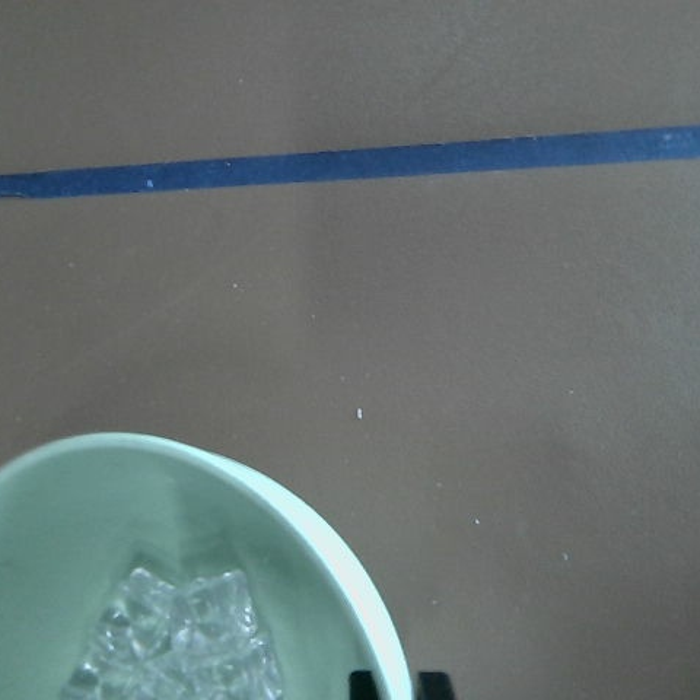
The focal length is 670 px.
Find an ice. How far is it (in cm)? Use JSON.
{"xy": [180, 642], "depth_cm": 19.6}
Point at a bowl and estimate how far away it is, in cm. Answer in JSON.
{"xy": [19, 553], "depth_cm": 19.6}
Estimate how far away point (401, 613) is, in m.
0.197
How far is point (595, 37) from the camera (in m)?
0.209
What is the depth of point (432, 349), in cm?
20.6
